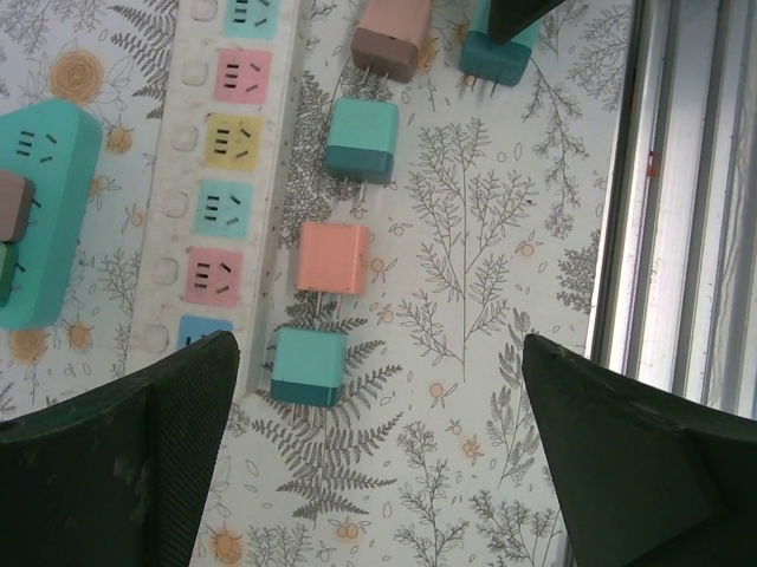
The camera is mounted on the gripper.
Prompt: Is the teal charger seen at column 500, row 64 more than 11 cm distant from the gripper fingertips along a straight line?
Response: yes

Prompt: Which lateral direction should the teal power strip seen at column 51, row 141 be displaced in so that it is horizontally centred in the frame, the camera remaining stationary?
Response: right

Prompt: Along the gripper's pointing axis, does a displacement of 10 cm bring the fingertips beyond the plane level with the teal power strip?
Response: no

